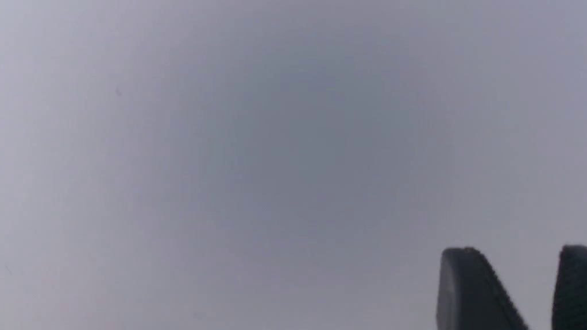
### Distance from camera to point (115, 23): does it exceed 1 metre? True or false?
false

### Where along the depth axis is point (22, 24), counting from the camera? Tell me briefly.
0.412 metres or so.

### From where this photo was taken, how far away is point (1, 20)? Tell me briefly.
I'd say 0.411 metres.

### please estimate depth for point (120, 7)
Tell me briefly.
The camera is 0.411 metres from point (120, 7).

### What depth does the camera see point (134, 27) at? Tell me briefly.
I'd estimate 0.413 metres.

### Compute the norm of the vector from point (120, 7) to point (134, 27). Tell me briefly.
About 0.018 metres apart.

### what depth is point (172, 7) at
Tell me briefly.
About 0.412 metres from the camera.

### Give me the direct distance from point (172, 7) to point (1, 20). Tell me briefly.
Somewhere around 0.131 metres.

